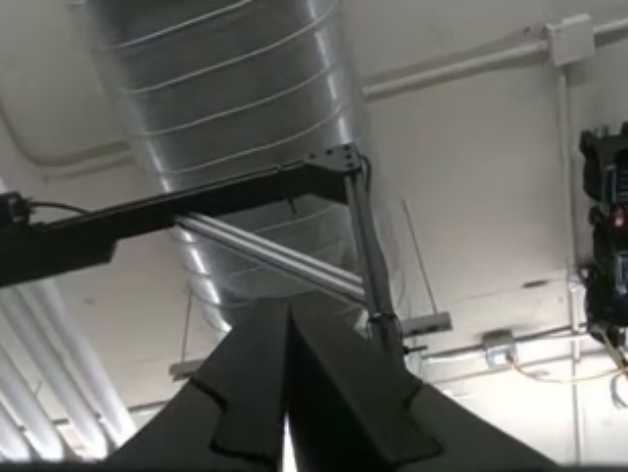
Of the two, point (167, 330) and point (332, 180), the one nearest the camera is point (332, 180).
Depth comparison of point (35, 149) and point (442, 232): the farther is point (442, 232).
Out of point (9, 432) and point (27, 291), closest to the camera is point (27, 291).
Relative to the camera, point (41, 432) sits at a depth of 2.04 meters.
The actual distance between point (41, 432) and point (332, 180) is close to 1.73 meters.
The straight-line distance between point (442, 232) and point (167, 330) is 1.04 meters.
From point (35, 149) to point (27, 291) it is 0.53 meters.
